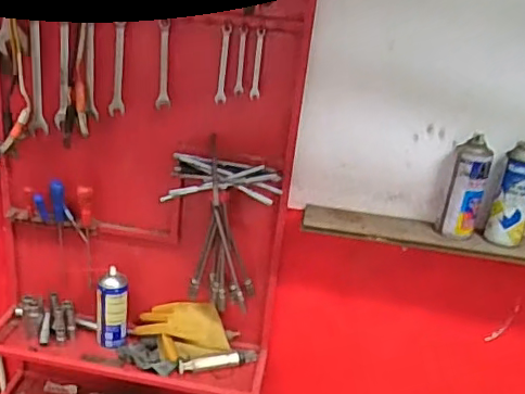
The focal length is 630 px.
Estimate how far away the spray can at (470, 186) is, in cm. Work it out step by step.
Edges: (480, 133), (456, 238)
True span parallel to the image plane ≈ 18.7 cm
Span in the image = √((480 - 456)² + (238 - 133)²) = 108 px
Distance from the camera = focal length · true span / span in the image = 630 · 18.7 / 108 = 109.1 cm
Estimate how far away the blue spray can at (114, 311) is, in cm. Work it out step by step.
Edges: (112, 264), (112, 348)
True span parallel to the image plane ≈ 17.6 cm
Span in the image = 348 - 264 = 84 px
Distance from the camera = focal length · true span / span in the image = 630 · 17.6 / 84 = 132.0 cm
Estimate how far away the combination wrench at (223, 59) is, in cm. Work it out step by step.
Edges: (226, 24), (219, 103)
True span parallel to the image plane ≈ 13.7 cm
Span in the image = √((226 - 219)² + (103 - 24)²) = 79 px
Distance from the camera = focal length · true span / span in the image = 630 · 13.7 / 79 = 109.3 cm
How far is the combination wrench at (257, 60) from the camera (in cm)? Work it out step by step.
Edges: (260, 29), (254, 99)
True span parallel to the image plane ≈ 12.2 cm
Span in the image = √((260 - 254)² + (99 - 29)²) = 70 px
Distance from the camera = focal length · true span / span in the image = 630 · 12.2 / 70 = 109.8 cm
